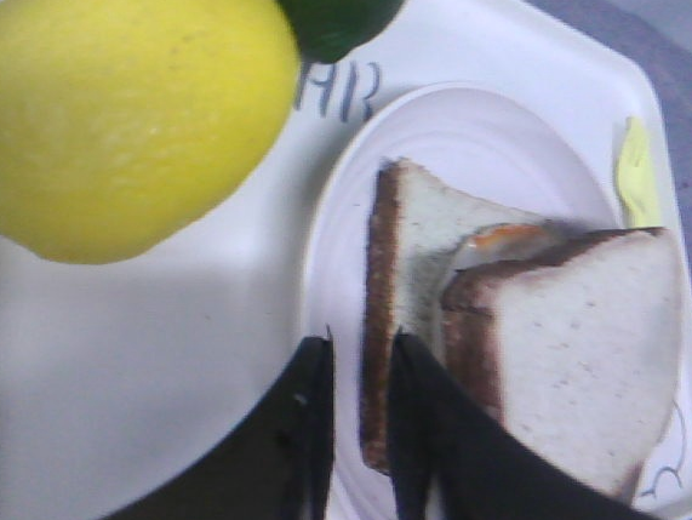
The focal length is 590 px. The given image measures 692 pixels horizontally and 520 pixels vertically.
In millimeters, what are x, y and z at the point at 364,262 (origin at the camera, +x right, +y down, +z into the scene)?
(7, 1, 224)

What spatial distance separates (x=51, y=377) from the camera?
0.156 m

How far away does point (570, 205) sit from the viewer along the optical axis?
0.972 feet

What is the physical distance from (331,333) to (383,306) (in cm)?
2.2

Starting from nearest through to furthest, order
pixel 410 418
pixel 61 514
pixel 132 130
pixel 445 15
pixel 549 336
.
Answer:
pixel 410 418
pixel 132 130
pixel 61 514
pixel 549 336
pixel 445 15

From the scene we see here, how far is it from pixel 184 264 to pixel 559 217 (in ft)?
0.635

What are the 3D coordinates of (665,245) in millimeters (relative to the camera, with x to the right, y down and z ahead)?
(136, -6, 251)

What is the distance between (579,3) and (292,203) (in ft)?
0.939

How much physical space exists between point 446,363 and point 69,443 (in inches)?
4.21

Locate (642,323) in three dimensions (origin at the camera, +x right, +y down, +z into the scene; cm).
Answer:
(12.1, 2.6, 24.3)

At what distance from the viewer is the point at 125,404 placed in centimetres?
16.6

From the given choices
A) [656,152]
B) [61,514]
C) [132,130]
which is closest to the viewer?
[132,130]

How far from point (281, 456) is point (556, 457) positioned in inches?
6.21

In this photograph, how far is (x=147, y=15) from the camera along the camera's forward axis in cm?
12.3

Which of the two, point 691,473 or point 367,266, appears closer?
point 367,266

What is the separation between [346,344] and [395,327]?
0.023m

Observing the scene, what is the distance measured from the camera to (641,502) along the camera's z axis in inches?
11.99

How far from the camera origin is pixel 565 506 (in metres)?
0.062

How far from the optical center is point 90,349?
16.3cm

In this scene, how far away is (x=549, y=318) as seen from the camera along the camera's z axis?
195 mm

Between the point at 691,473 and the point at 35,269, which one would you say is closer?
the point at 35,269

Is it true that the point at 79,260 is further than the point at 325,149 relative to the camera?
No

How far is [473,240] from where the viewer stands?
22.3 cm
